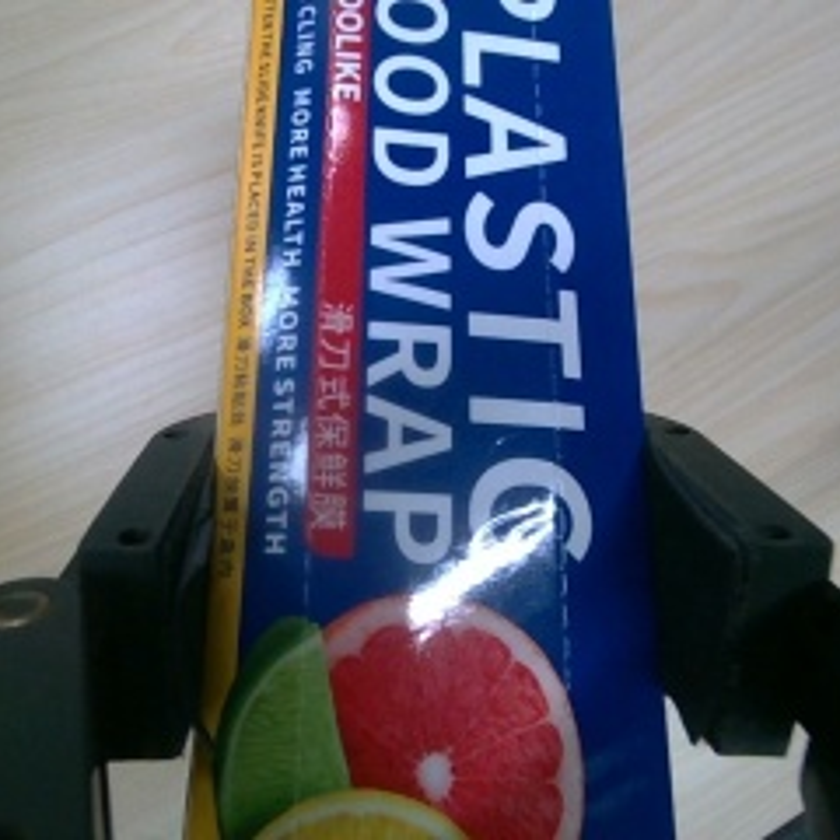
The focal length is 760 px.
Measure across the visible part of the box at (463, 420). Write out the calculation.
Physical size ~ 5.2 cm
Opposite edges: (222, 420), (642, 420)
Size in pixels = 642 - 222 = 420 px
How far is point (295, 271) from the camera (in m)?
0.094
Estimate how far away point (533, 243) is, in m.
0.102
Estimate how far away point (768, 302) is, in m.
0.350
